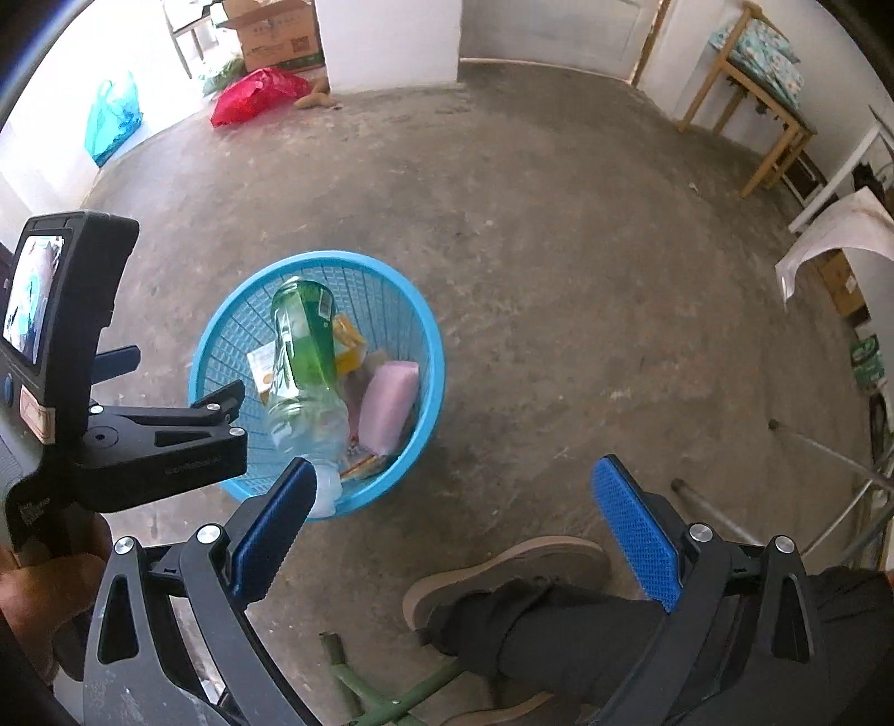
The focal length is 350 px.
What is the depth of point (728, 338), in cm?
55.9
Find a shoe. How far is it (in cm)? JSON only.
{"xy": [572, 560], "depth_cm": 39.8}
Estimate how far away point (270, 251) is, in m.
0.567
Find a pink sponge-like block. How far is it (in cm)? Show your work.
Pixel: (392, 389)
Edges: (369, 450), (403, 361)
Span in the image = √((403 − 369)² + (450 − 361)²) = 95 px
True span ≈ 10.0 cm
Distance = focal length × true span / span in the image = 350 × 10.0 / 95 = 36.8 cm
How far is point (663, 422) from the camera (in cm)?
49.1
